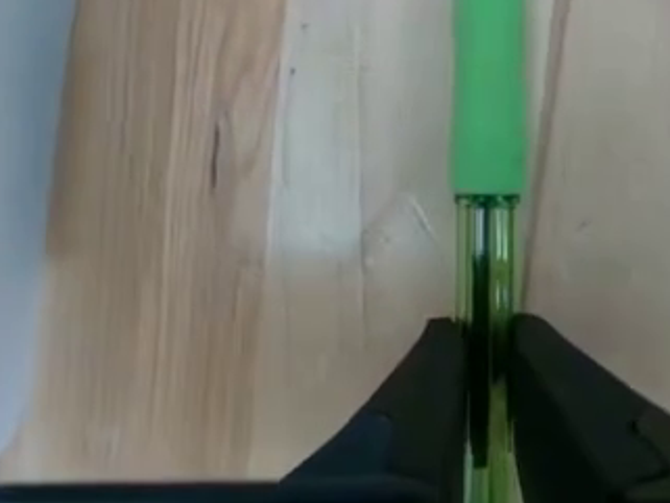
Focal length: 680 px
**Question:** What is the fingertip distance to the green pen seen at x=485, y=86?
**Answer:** about 44 millimeters

